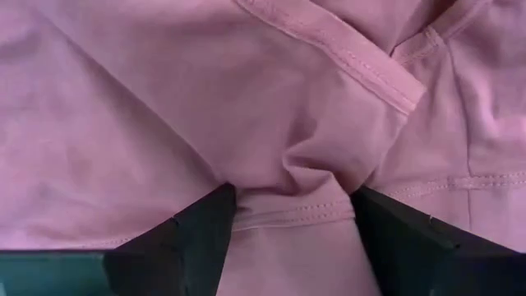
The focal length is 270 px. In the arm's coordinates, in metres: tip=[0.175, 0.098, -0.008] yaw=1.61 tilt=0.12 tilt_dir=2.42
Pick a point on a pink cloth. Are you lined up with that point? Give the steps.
Pink cloth: pixel (173, 98)
Where the gripper would land: (289, 195)
Gap right in the picture ≈ -0.043 m
Gap up in the picture ≈ 0.040 m
Picture right, in the arm's axes = (cos(yaw), sin(yaw)) = (cos(1.61), sin(1.61)) = (-0.039, 0.999)
Picture up, in the arm's axes = (-sin(yaw), cos(yaw)) = (-0.999, -0.039)
Move = gap right × picture right + gap up × picture up = -0.043 × (-0.039, 0.999) + 0.040 × (-0.999, -0.039) = (-0.038, -0.045) m
New position = tip + move = (0.175, 0.098) + (-0.038, -0.045) = (0.137, 0.053) m
Length of the move = √((-0.038)² + (-0.045)²) = 0.059 m
Lined up (within 0.02 m)? 0.059 ≥ 0.02, so no
